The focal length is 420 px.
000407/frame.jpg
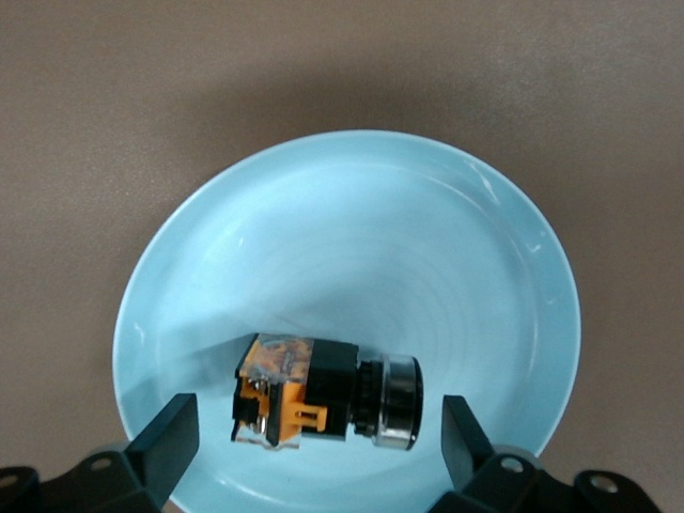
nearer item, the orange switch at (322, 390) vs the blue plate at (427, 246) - the orange switch
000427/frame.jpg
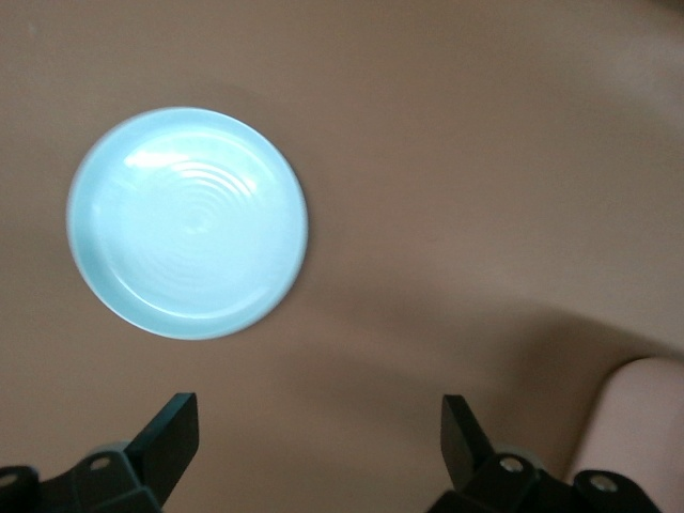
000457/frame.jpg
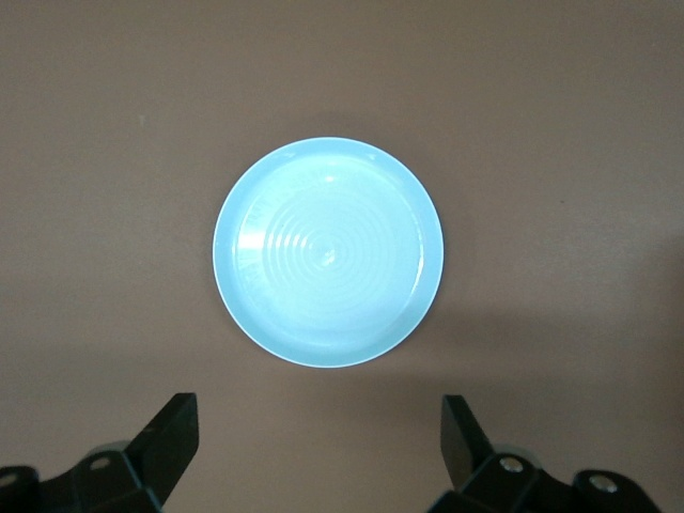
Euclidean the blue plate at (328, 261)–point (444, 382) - 141 mm
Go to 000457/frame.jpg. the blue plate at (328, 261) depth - 346 mm
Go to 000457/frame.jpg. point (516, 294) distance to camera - 351 mm
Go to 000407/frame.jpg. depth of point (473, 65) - 159 mm
